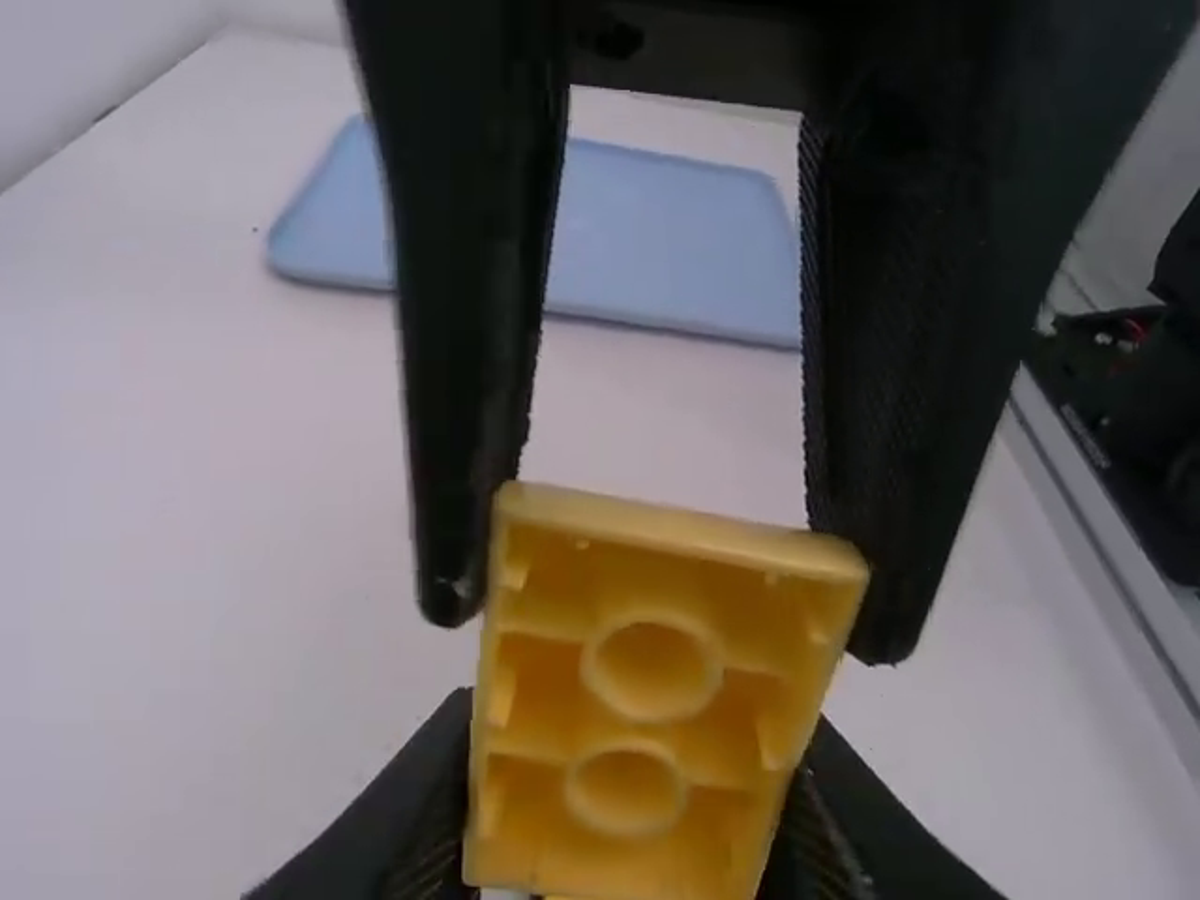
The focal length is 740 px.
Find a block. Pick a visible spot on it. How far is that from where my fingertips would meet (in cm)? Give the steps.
Where the fingertips would meet: pixel (619, 722), depth ≈ 9.5 cm
Block: pixel (660, 645), depth ≈ 6.8 cm
Ahead = object depth - fingertip depth = 6.8 - 9.5 = -2.7 cm
Right of the fingertips ≈ 0.4 cm
Down from the fingertips ≈ -1.7 cm
Distance = sqrt(ahead^2 + right^2 + down^2) = sqrt((-2.7)^2 + 0.4^2 + (-1.7)^2) = 3.2 cm
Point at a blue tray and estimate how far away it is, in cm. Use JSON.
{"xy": [668, 242], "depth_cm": 57.8}
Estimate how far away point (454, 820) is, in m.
0.071
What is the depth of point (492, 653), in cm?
6.7
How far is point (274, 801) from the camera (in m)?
0.250
